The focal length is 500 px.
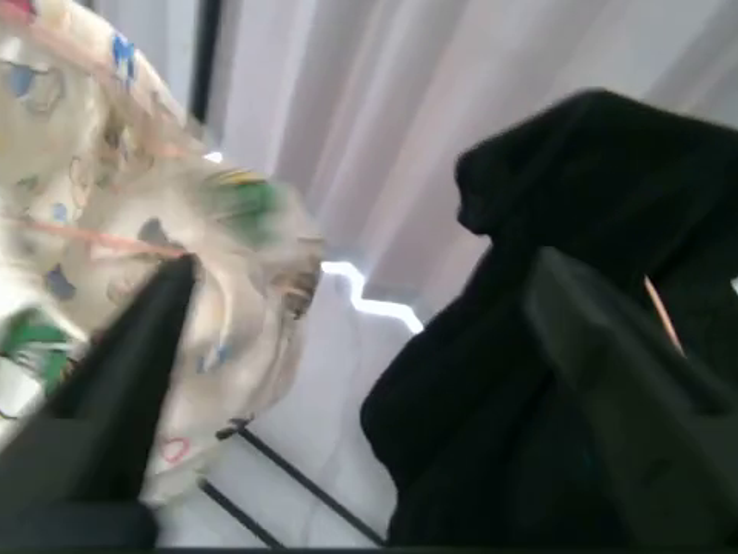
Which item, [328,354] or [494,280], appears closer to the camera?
[494,280]

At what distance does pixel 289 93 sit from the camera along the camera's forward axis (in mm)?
1121

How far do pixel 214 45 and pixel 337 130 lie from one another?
36.8 cm

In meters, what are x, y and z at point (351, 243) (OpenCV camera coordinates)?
(-0.051, -0.092, 1.382)

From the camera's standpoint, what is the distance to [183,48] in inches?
47.60

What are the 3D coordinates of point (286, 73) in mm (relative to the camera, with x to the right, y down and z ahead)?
(-183, -452, 1089)

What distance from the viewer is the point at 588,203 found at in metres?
0.47

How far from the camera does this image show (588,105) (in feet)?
1.58

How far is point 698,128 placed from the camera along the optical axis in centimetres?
37.5

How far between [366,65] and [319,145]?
9.26 inches

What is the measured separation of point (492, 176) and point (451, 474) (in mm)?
358

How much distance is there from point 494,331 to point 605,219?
0.18m

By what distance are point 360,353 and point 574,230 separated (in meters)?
0.90

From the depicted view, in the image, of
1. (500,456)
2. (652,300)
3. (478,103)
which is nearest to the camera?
(652,300)

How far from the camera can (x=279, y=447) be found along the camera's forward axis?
1150 mm

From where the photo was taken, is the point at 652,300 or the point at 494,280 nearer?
the point at 652,300

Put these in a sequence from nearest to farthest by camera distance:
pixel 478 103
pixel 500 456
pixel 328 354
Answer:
pixel 500 456 → pixel 478 103 → pixel 328 354

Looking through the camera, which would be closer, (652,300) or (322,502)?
(652,300)

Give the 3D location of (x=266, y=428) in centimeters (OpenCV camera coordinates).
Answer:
(-24.3, 35.8, 116.2)

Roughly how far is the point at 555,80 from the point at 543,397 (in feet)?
2.00

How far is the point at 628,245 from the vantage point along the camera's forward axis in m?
0.42

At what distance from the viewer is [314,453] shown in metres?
1.17

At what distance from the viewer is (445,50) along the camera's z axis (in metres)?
0.94
